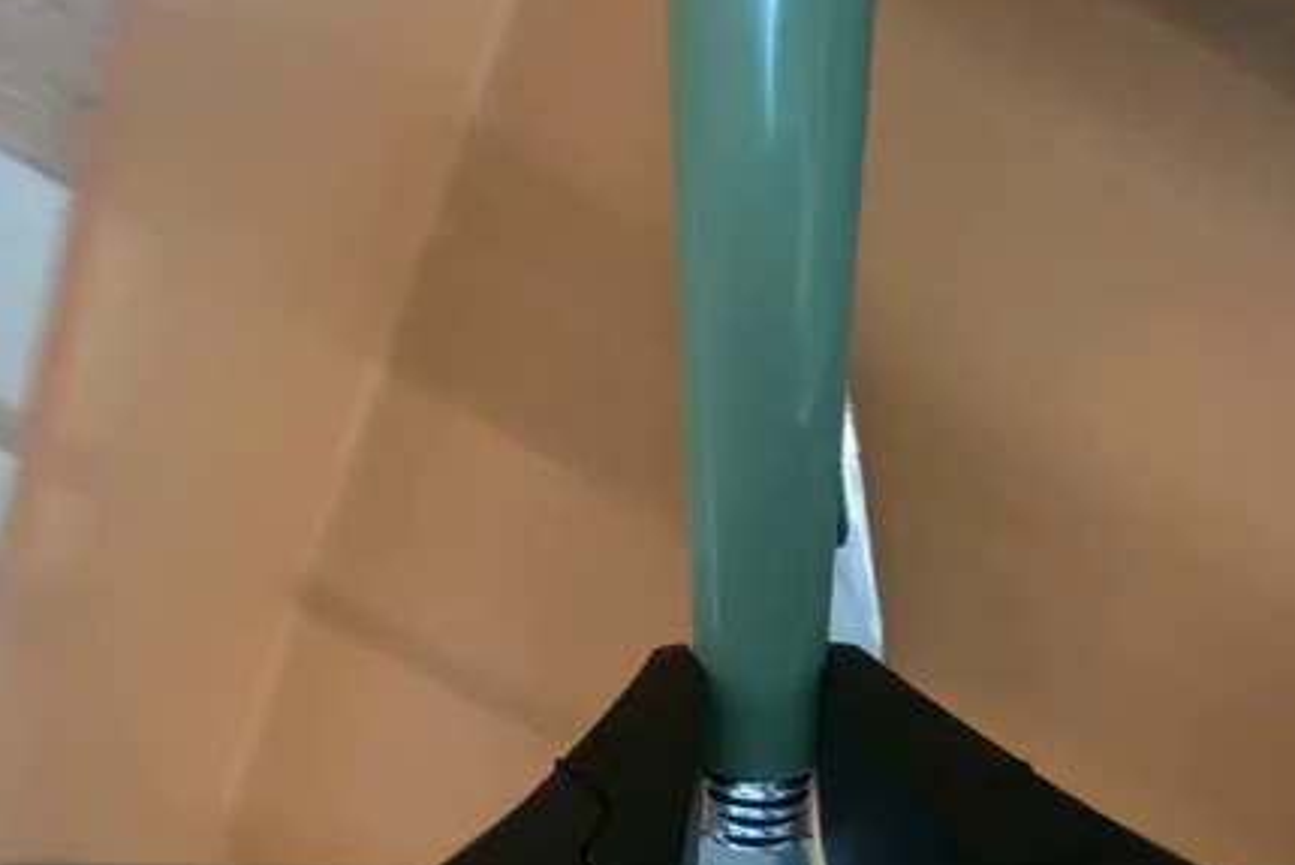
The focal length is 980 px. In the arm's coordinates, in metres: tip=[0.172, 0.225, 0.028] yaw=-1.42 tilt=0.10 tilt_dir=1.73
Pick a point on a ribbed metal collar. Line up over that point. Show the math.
Ribbed metal collar: pixel (751, 818)
Spot straight below the gripper: (762, 682)
Error right in the image ~ 0.000 m
Error up in the image ~ -0.007 m
Image right, in the arm's axes = (cos(yaw), sin(yaw)) = (cos(-1.42), sin(-1.42)) = (0.150, -0.989)
Image up, in the arm's axes = (-sin(yaw), cos(yaw)) = (0.989, 0.150)
Move = error right * image right + error up * image up = 0.000 * (0.150, -0.989) + (-0.007) * (0.989, 0.150) = (-0.007, -0.001) m
New position = tip + move = (0.172, 0.225) + (-0.007, -0.001) = (0.165, 0.224) m
Distance to move = sqrt((-0.007)**2 + (-0.001)**2) = 0.007 m
Lined up to begin with (within 0.02 m)? 0.007 < 0.02, so yes
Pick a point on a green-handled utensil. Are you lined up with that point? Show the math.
Green-handled utensil: pixel (769, 333)
Spot straight below the gripper: (762, 682)
Error right in the image ~ -0.001 m
Error up in the image ~ 0.042 m
Image right, in the arm's axes = (cos(yaw), sin(yaw)) = (cos(-1.42), sin(-1.42)) = (0.150, -0.989)
Image up, in the arm's axes = (-sin(yaw), cos(yaw)) = (0.989, 0.150)
Move = error right * image right + error up * image up = -0.001 * (0.150, -0.989) + 0.042 * (0.989, 0.150) = (0.041, 0.007) m
New position = tip + move = (0.172, 0.225) + (0.041, 0.007) = (0.213, 0.232) m
Distance to move = sqrt(0.041**2 + 0.007**2) = 0.042 m
Lined up (within 0.02 m)? 0.042 >= 0.02, so no
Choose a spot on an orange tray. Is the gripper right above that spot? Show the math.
Orange tray: pixel (305, 423)
Spot straight below the gripper: (762, 682)
Error right in the image ~ -0.069 m
Error up in the image ~ 0.018 m
Image right, in the arm's axes = (cos(yaw), sin(yaw)) = (cos(-1.42), sin(-1.42)) = (0.150, -0.989)
Image up, in the arm's axes = (-sin(yaw), cos(yaw)) = (0.989, 0.150)
Move = error right * image right + error up * image up = -0.069 * (0.150, -0.989) + 0.018 * (0.989, 0.150) = (0.007, 0.071) m
New position = tip + move = (0.172, 0.225) + (0.007, 0.071) = (0.179, 0.296) m
Distance to move = sqrt(0.007**2 + 0.071**2) = 0.071 m
Lined up (within 0.02 m)? 0.071 >= 0.02, so no
